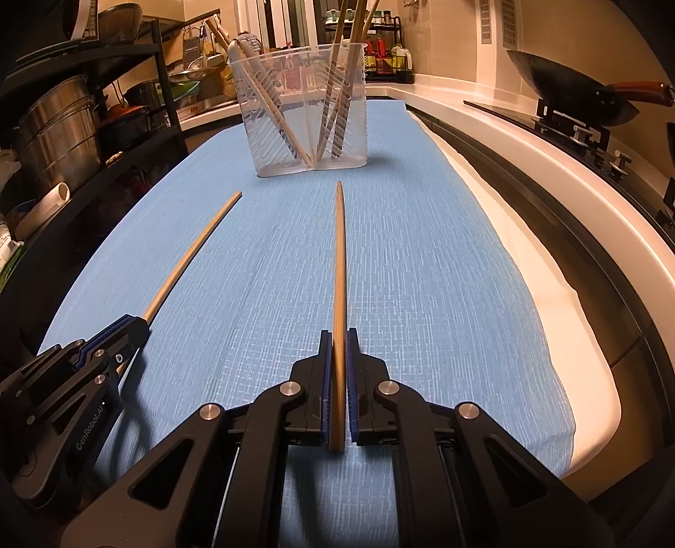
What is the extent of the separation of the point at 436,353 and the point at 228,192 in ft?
0.901

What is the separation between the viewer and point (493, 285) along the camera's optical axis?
146 mm

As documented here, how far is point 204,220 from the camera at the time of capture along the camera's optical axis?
0.778ft

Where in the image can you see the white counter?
[561,304]

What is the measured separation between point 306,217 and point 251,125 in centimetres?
15.0

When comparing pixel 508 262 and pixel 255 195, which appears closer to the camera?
pixel 508 262

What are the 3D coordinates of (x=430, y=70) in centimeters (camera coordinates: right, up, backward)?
(38.6, 85.6, -77.0)

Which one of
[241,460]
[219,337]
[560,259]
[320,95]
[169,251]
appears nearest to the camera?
[241,460]

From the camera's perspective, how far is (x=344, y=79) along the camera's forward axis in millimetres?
219

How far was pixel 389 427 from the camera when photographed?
6.6 cm

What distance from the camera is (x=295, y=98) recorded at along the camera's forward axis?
0.766ft

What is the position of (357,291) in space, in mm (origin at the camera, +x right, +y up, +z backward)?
(12, -9, -153)

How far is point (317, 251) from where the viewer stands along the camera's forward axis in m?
0.184

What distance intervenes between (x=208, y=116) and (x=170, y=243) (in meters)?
0.846

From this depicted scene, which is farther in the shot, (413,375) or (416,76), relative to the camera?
(416,76)

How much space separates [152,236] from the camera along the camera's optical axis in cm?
23.2

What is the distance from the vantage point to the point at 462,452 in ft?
0.175

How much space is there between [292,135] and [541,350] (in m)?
0.308
